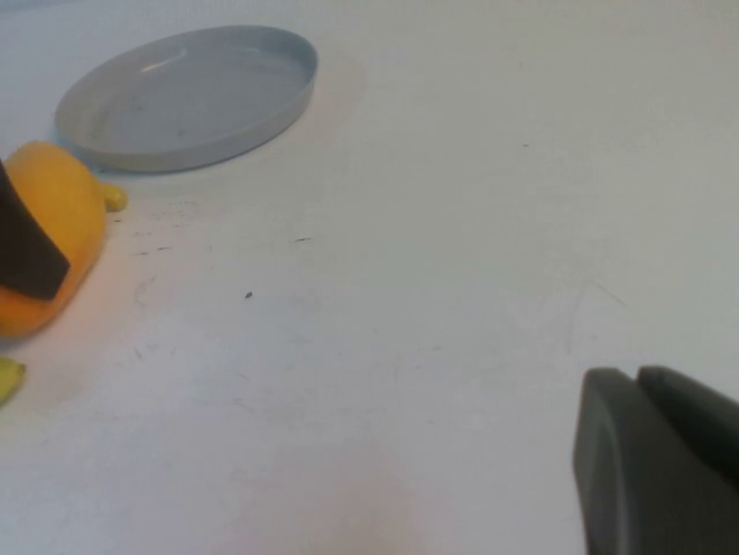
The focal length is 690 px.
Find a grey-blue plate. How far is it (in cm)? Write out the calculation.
Pixel: (193, 98)
Opposite edges: (60, 132), (317, 68)
Apparent size = √((317 - 60)² + (132 - 68)²) = 265 px
Real size ≈ 17.7 cm
Distance = focal length × real size / apparent size = 690 × 17.7 / 265 = 46.1 cm
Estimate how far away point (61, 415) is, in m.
0.294
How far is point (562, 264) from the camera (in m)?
0.331
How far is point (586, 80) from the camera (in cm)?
46.2
